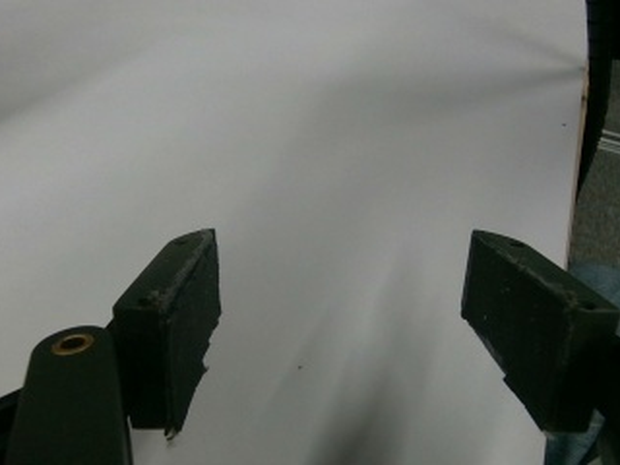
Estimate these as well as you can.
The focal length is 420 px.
<question>How far off is the spot at pixel (216, 411) from whoever took this picture?
A: 46 millimetres B: 221 millimetres C: 131 millimetres D: 78 millimetres</question>
<answer>C</answer>
<question>Farther one, the spot at pixel (349, 314) or the spot at pixel (411, 173)?
A: the spot at pixel (349, 314) B: the spot at pixel (411, 173)</question>
<answer>B</answer>
<question>Guess how far the spot at pixel (10, 260) is from the lens.
A: 433 millimetres B: 267 millimetres C: 702 millimetres D: 164 millimetres</question>
<answer>D</answer>
<question>I'm checking: the spot at pixel (411, 289) further than 280 millimetres from the camera?
A: Yes B: No</question>
<answer>B</answer>
<question>In this picture, how far from the camera is the spot at pixel (130, 320)?
A: 67 millimetres B: 21 millimetres C: 12 millimetres D: 38 millimetres</question>
<answer>A</answer>
<question>What's the depth to the spot at pixel (307, 343)?
A: 310 millimetres B: 665 millimetres C: 1427 millimetres D: 145 millimetres</question>
<answer>D</answer>
<question>Please estimate how far the spot at pixel (10, 260) lies from the spot at pixel (216, 411).
A: 179 millimetres B: 105 millimetres</question>
<answer>B</answer>
